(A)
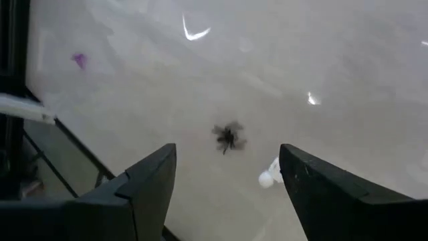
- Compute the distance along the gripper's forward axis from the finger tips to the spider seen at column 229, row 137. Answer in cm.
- Approximately 8.4 cm.
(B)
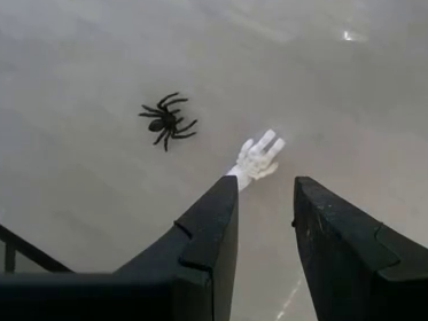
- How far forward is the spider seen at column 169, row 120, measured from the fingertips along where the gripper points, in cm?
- Approximately 8.9 cm.
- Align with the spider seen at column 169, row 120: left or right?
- Left.
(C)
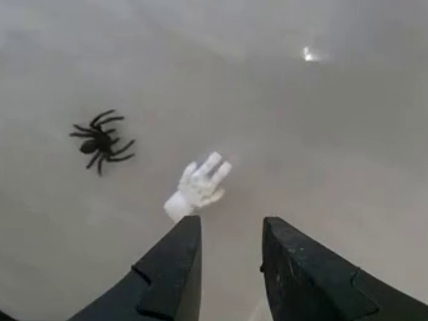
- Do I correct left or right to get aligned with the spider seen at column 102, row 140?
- Left.
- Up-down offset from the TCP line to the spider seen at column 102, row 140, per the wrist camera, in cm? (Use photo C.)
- Up 0.3 cm.
